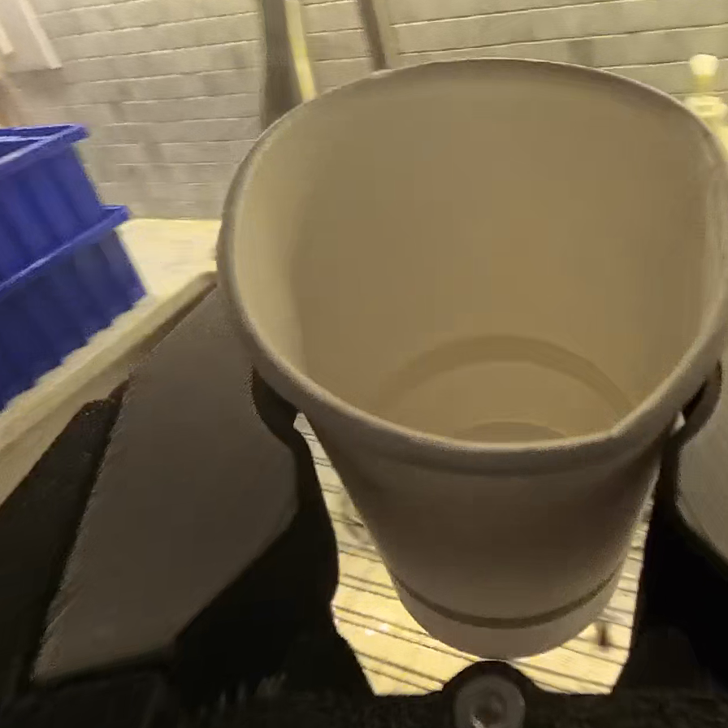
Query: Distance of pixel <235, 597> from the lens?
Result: roughly 71 mm
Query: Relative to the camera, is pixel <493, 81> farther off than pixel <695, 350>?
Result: yep
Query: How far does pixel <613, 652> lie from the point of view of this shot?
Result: roughly 345 mm
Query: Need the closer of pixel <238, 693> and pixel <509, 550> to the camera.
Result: pixel <238, 693>
